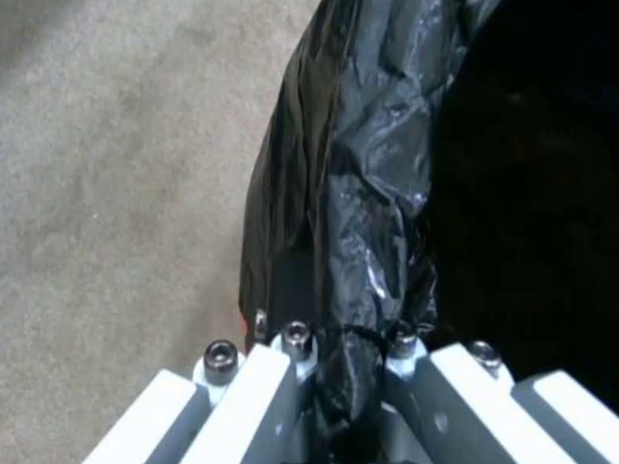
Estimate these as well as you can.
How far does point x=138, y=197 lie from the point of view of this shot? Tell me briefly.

Somewhere near 45.3cm.

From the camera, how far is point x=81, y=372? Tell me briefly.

It's 37.9cm away.

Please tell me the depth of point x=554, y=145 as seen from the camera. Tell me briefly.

It's 23.3cm away.

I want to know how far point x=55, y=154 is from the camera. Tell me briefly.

42.5cm, roughly.

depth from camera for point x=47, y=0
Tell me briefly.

47.0cm, roughly.

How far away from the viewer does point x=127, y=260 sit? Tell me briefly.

Around 42.8cm.

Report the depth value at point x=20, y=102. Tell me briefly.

Approximately 42.5cm.

